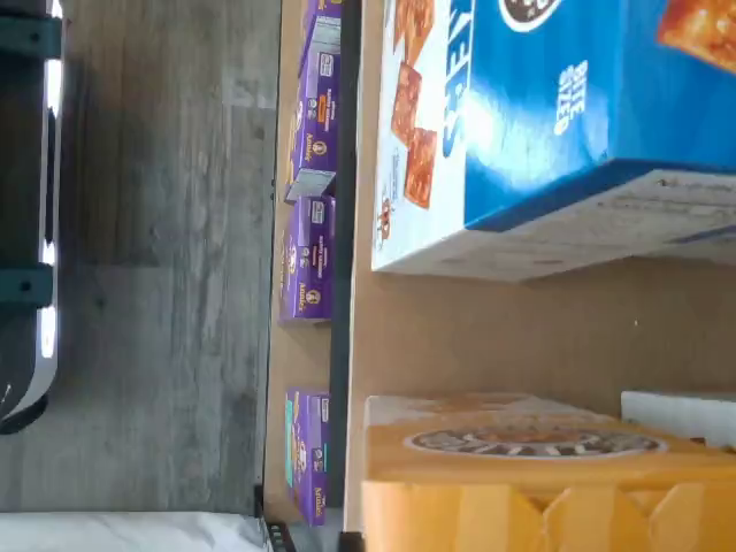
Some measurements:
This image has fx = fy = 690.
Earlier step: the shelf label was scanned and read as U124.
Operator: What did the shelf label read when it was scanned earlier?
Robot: U124
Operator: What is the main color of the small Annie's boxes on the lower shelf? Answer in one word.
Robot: Purple
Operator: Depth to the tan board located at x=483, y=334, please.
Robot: about 33.7 centimeters
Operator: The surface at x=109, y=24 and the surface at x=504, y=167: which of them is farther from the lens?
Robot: the surface at x=109, y=24
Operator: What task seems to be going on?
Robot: Handling boxes on a shelf
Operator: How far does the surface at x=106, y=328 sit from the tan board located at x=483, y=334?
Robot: about 78.3 centimeters
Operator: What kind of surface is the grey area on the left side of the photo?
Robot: Wood-look floor
